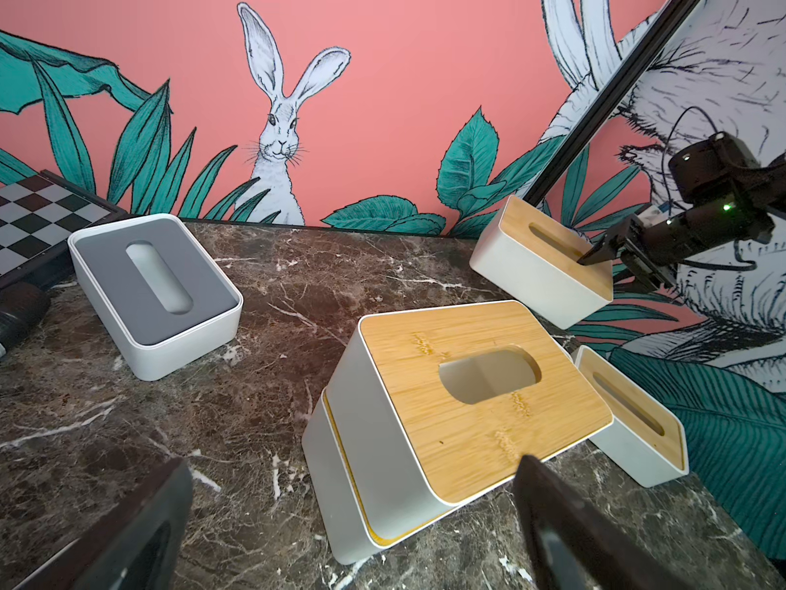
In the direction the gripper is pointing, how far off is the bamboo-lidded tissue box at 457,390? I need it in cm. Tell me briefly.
12.4 centimeters along the approach axis.
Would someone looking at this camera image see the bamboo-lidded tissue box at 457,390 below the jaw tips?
No.
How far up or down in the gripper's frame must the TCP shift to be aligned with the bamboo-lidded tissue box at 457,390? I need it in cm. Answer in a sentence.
It's 8.7 centimeters down in the gripper's frame.
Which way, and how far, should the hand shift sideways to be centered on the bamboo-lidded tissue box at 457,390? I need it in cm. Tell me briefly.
8.0 centimeters right, more or less.
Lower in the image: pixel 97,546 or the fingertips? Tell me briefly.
Pixel 97,546 is lower in the image.
